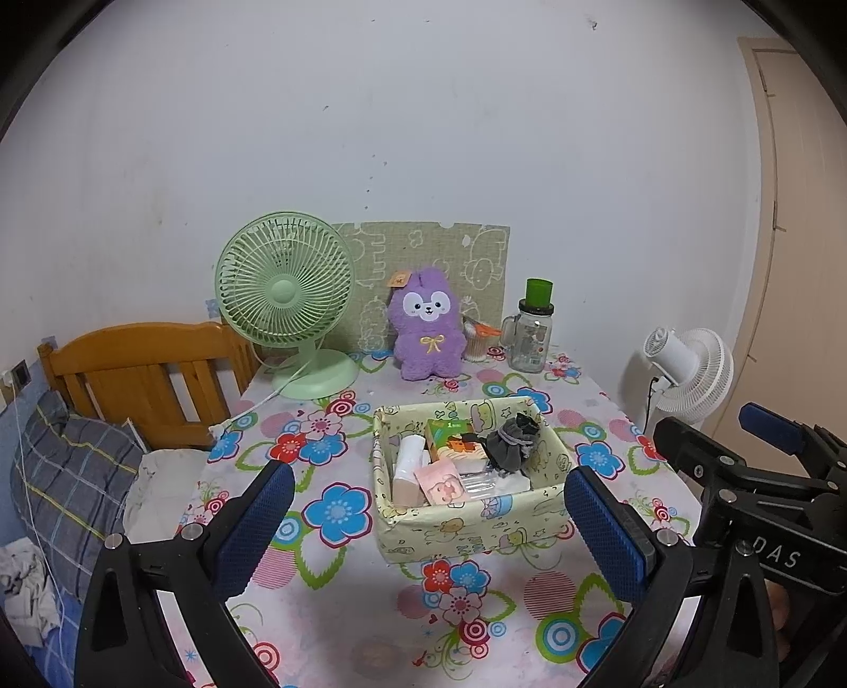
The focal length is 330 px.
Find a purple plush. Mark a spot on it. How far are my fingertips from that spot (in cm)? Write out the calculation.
Where the fingertips would meet: pixel (426, 455), depth ≈ 13.1 cm
Purple plush: pixel (424, 331), depth ≈ 59.8 cm
Forward = object depth - fingertip depth = 59.8 - 13.1 = 46.7 cm
Right of the fingertips ≈ -0.5 cm
Down from the fingertips ≈ -10.6 cm
Total distance = √(forward² + right² + down²) = √(46.7² + (-0.5)² + (-10.6)²) = 47.9 cm
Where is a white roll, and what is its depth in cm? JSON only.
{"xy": [411, 466], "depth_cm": 32.3}
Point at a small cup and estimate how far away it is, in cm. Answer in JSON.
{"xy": [477, 342], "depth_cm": 66.9}
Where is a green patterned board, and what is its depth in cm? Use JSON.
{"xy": [440, 254], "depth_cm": 65.1}
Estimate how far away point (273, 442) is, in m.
0.450
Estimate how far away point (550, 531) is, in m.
0.303
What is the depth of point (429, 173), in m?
0.565
